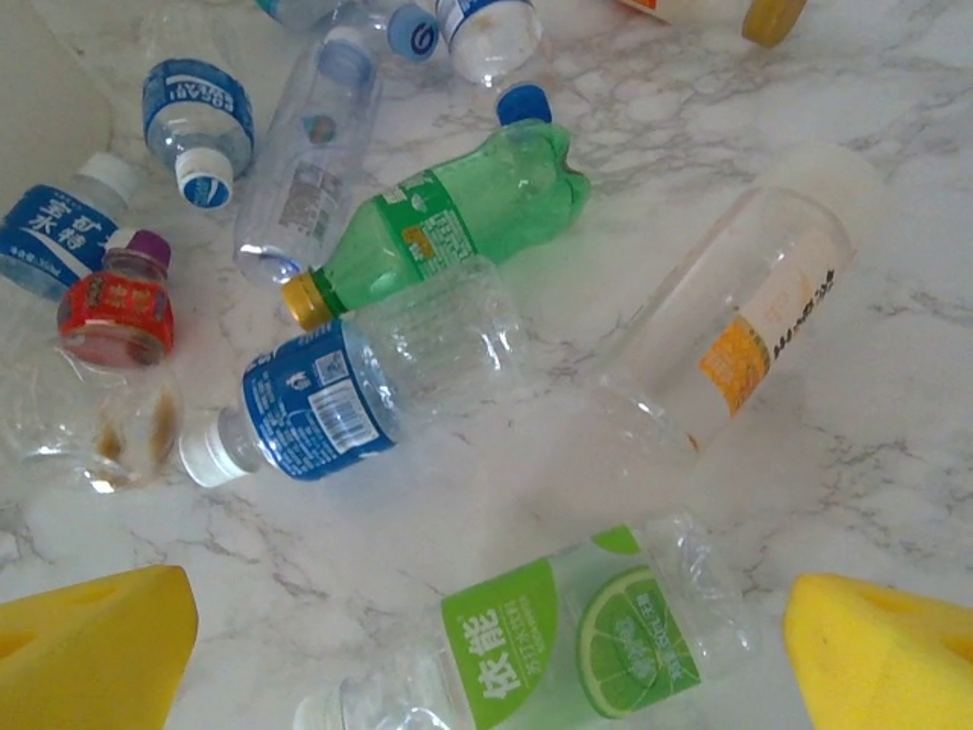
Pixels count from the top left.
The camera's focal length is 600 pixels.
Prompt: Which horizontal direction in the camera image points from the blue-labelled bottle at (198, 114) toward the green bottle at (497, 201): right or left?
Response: right

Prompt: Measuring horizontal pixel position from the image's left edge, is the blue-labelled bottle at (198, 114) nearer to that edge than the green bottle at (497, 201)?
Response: yes

